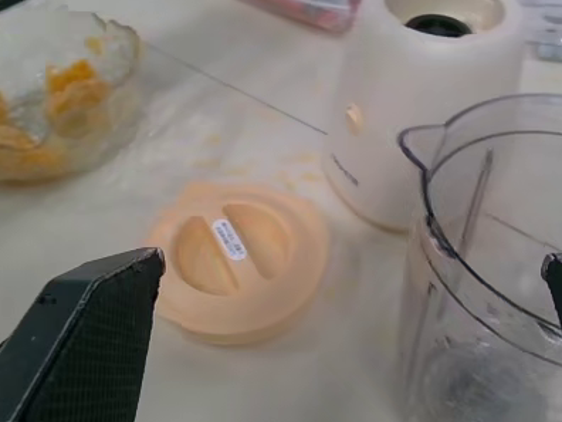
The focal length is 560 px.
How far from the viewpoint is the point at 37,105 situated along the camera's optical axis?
46.4 centimetres

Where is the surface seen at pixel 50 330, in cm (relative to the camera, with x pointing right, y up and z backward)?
(-2.7, -1.4, -6.7)

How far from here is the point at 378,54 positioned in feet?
1.129

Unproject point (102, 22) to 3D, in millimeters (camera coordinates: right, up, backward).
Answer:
(-146, 156, -479)

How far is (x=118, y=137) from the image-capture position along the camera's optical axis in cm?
45.0

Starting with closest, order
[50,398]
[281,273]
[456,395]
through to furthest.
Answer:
[50,398]
[456,395]
[281,273]

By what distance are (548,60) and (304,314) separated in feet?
1.319

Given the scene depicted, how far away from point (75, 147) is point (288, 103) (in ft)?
0.605

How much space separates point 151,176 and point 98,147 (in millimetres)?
44

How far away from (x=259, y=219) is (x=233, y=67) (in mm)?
213

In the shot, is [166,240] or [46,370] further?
[166,240]

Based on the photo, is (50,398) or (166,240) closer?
(50,398)

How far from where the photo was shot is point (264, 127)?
48.0cm

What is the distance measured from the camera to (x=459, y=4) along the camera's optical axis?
36.8cm

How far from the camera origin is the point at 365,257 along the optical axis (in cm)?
38.3

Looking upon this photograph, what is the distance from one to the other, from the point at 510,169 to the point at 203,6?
0.465 meters

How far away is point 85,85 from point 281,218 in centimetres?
20.5

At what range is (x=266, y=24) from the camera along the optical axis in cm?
59.4

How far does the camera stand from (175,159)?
1.478ft

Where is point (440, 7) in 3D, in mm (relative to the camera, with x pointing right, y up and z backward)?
(105, 133, -370)

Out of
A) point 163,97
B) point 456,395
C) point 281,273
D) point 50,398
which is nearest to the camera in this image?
point 50,398

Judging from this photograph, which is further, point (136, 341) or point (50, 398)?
point (136, 341)

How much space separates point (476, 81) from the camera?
1.070 ft
